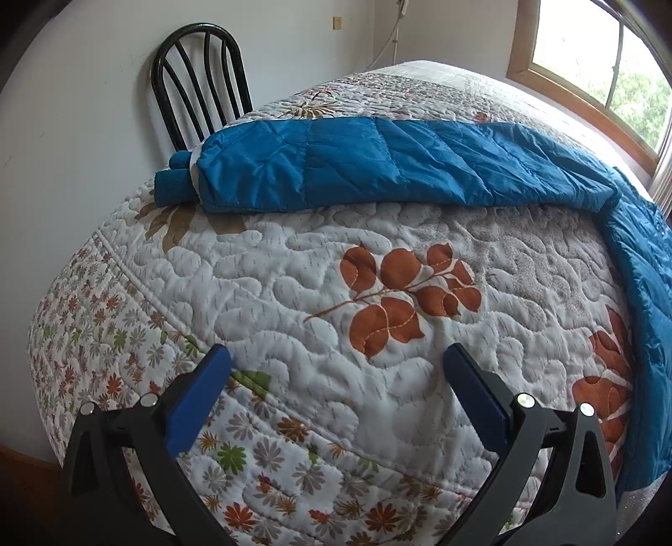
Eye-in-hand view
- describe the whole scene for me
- A bed with a pale, leaf-patterned quilted cover fills most of the view, with a puffy blue quilted item laid across it and down the right side. A black chair stands by the wall at the back left, and there's a wood-framed window at the upper right. Two dark gripper fingers reach in from the bottom.
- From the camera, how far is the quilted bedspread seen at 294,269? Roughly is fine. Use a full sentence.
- The camera's distance to the quilted bedspread seen at 294,269 comes out to 14cm.
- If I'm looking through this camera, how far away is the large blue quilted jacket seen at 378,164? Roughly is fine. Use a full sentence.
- Measured from the camera, the large blue quilted jacket seen at 378,164 is 16cm away.
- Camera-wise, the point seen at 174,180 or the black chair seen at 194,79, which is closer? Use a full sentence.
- Between the black chair seen at 194,79 and the point seen at 174,180, the nearer to the camera turns out to be the point seen at 174,180.
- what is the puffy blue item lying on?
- the bed's quilted cover
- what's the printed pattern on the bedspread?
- It has reddish-brown leaf sprigs plus lots of small red, green, grey and brown flower or leaf shapes on a pale background.
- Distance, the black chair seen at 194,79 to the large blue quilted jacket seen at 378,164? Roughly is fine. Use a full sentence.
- The black chair seen at 194,79 and the large blue quilted jacket seen at 378,164 are 80cm apart.
